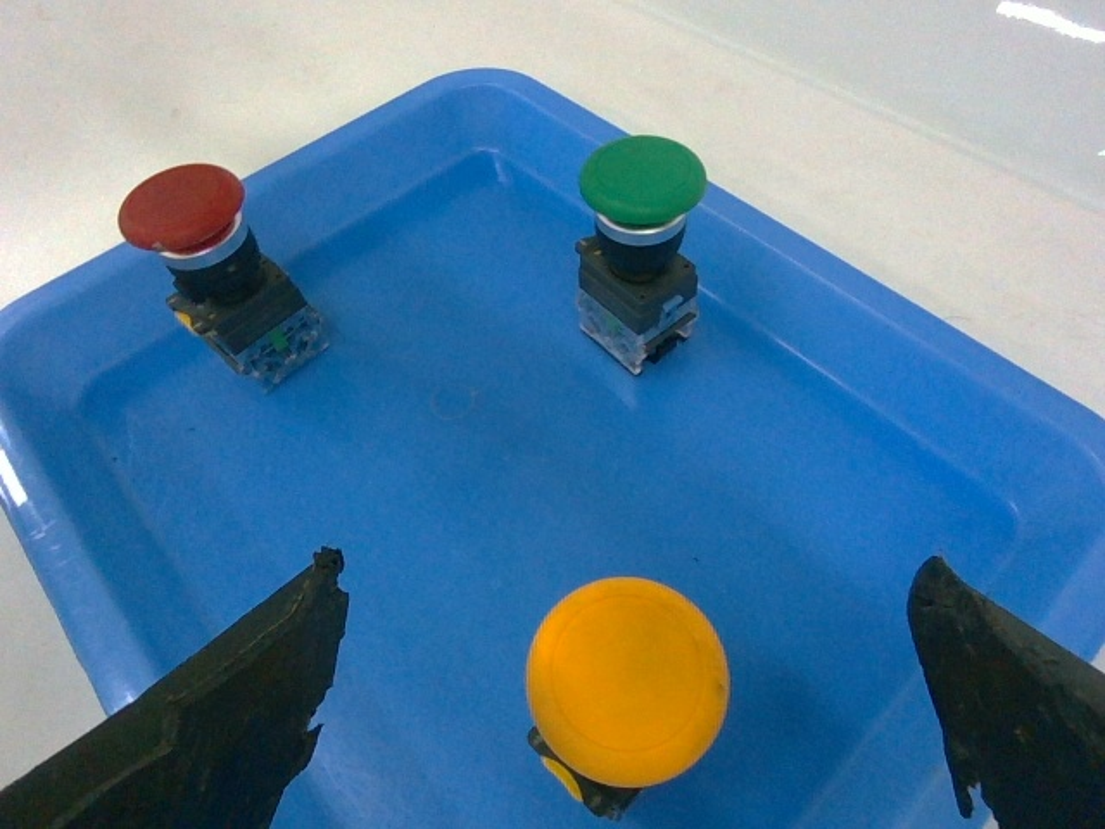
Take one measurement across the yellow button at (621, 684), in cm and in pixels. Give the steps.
True size ~ 3.7 cm
Edges: (565, 598), (680, 775)
Size in the image = sqrt((680 - 565)**2 + (775 - 598)**2) = 211 px
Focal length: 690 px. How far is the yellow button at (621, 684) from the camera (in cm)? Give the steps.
Depth = focal length * true size / size in the image = 690 * 3.7 / 211 = 12.1 cm
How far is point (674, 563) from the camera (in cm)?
21.6
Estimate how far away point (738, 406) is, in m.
0.245
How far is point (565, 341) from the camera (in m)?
0.266
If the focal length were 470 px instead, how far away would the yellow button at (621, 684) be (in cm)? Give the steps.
Depth = focal length * true size / size in the image = 470 * 3.7 / 211 = 8.2 cm
